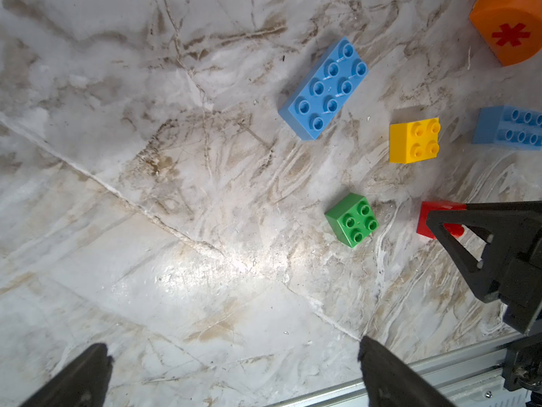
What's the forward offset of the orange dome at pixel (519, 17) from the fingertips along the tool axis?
18.0 cm
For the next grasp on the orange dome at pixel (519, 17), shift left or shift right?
right
